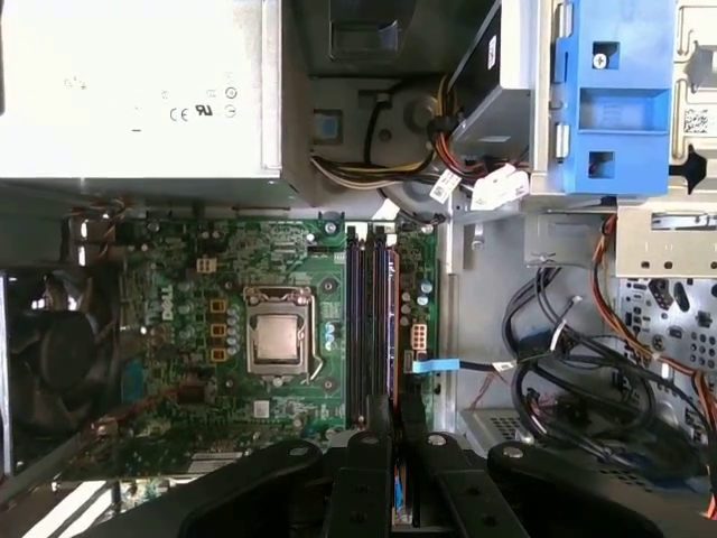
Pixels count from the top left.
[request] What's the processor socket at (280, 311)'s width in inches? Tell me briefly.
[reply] Best guess: 1.9 inches.
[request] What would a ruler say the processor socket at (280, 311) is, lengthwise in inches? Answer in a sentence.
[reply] That's around 2.6 inches.
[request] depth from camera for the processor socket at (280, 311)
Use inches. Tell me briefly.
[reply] Approximately 12.9 inches.
